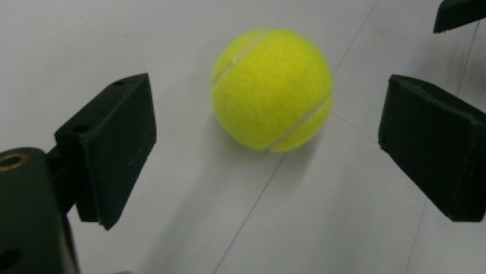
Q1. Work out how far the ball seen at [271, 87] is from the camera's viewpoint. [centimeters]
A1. It's roughly 13.5 cm from the lens.

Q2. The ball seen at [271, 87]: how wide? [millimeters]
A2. Around 62 mm, I'd say.

